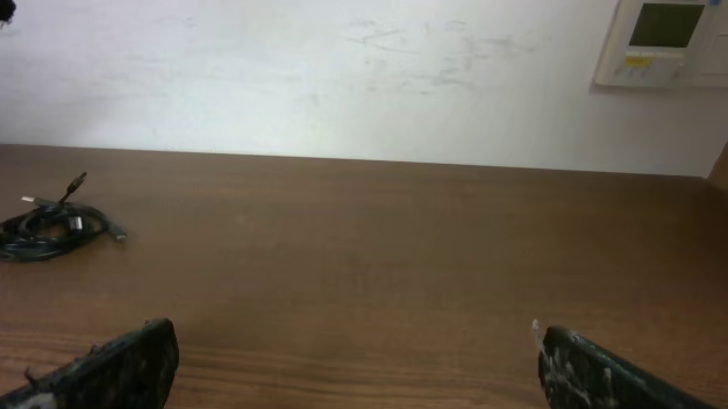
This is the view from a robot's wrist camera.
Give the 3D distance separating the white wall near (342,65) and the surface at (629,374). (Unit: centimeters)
approx 55.0 cm

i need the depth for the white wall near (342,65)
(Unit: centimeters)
Approximately 55.8 cm.

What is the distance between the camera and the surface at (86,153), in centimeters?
Roughly 60.8 cm from the viewpoint.

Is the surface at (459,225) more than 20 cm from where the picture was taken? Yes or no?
yes

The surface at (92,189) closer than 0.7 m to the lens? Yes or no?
yes

